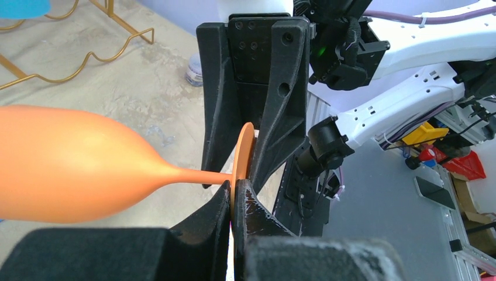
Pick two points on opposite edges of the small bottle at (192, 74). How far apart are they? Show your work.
True span ≈ 7.0 cm
Opposite edges: (191, 55), (194, 86)
Span in pixels = √((194 - 191)² + (86 - 55)²) = 31 px
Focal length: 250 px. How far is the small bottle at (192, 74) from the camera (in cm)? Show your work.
Distance = focal length · true span / span in pixels = 250 · 7.0 / 31 = 56.5 cm
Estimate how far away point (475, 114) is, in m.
1.024
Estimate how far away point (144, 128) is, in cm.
48.1
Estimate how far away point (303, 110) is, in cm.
20.0
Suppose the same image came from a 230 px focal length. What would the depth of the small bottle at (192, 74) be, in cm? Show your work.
Distance = focal length · true span / span in pixels = 230 · 7.0 / 31 = 51.9 cm
